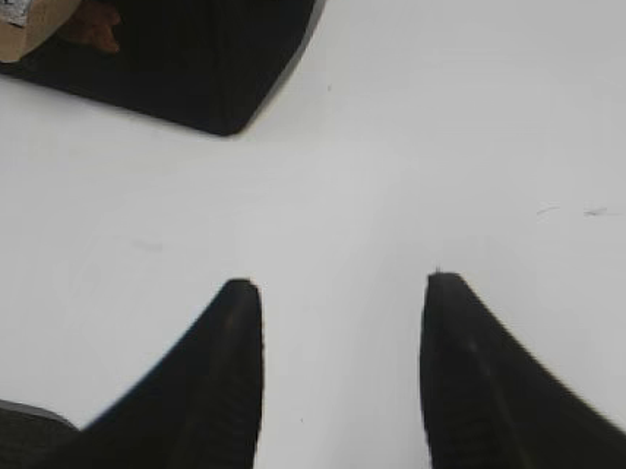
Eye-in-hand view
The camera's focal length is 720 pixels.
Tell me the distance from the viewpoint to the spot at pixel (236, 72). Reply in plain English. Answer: The camera depth at the spot at pixel (236, 72) is 414 mm.
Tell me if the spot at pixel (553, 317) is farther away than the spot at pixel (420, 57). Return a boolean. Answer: False
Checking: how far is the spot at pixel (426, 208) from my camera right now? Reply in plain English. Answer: The spot at pixel (426, 208) appears at a camera distance of 414 mm.
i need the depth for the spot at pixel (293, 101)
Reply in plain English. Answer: In this image, the depth of the spot at pixel (293, 101) is roughly 462 mm.
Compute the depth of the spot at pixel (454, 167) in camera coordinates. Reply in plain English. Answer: Seen from the camera, the spot at pixel (454, 167) lies at a depth of 430 mm.
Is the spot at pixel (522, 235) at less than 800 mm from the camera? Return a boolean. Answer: True
